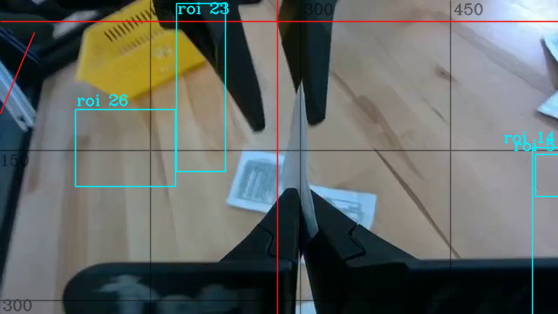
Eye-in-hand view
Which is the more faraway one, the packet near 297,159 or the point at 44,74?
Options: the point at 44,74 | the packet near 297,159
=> the point at 44,74
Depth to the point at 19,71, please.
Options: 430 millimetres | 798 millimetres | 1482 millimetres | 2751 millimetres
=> 430 millimetres
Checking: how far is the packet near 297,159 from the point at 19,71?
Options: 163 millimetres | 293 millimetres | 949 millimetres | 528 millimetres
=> 528 millimetres
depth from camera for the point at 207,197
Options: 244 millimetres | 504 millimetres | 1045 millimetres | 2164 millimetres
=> 244 millimetres
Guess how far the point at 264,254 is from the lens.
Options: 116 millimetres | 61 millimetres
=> 61 millimetres
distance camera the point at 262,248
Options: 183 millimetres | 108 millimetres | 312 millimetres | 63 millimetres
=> 63 millimetres
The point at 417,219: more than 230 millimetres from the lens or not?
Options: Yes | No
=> No
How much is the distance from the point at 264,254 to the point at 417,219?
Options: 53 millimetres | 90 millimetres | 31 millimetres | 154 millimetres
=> 154 millimetres
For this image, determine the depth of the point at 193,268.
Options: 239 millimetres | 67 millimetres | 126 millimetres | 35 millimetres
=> 35 millimetres
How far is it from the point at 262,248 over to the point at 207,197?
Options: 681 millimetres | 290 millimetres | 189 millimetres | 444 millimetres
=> 189 millimetres
